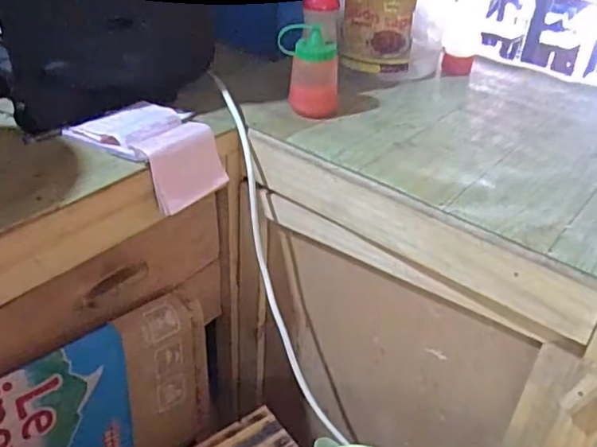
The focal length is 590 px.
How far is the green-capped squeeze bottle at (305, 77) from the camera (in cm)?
86.3
